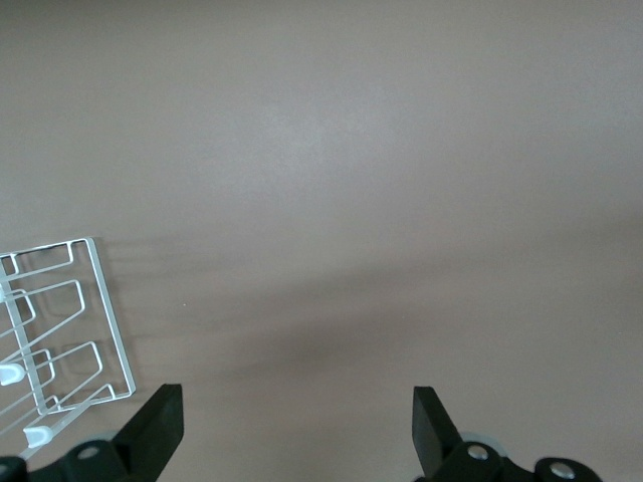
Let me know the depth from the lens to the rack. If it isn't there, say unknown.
Approximately 20.9 in

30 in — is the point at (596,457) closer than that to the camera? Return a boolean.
True

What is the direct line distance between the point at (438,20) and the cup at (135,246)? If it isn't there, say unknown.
unknown

